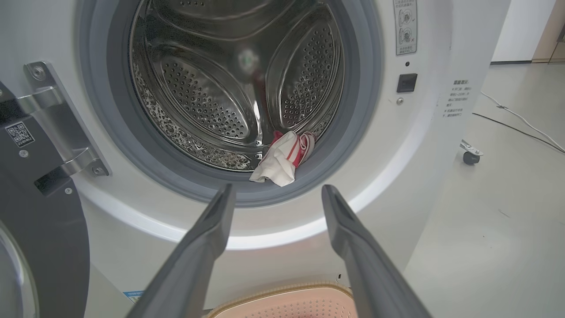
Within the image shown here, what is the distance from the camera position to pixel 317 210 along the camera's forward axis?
37.2 centimetres

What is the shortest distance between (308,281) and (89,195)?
39.9 cm

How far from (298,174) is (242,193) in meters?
0.095

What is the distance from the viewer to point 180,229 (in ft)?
1.124

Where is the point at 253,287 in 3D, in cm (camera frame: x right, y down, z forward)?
(-6.0, 23.2, 42.3)

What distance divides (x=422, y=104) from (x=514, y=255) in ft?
2.019

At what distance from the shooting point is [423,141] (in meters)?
0.290

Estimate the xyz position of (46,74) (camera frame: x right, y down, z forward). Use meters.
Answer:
(-0.246, -0.100, 0.207)

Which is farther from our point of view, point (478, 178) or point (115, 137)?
point (478, 178)

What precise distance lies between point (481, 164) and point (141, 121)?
1223 mm

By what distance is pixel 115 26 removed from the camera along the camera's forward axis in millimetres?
207

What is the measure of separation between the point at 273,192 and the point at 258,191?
24mm

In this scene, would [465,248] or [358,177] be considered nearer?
[358,177]

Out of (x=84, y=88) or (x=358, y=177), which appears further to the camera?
(x=358, y=177)

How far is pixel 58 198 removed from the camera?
21.7 centimetres

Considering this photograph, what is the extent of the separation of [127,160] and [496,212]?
3.294ft

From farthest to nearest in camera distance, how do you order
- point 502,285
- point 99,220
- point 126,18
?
point 502,285
point 99,220
point 126,18

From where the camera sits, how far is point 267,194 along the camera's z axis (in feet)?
1.165

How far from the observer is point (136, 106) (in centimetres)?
28.5

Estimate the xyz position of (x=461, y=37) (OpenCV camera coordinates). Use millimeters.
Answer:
(200, -150, 230)

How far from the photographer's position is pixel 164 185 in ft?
0.986

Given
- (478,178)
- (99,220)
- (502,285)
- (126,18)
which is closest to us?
(126,18)

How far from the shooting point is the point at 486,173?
849 mm
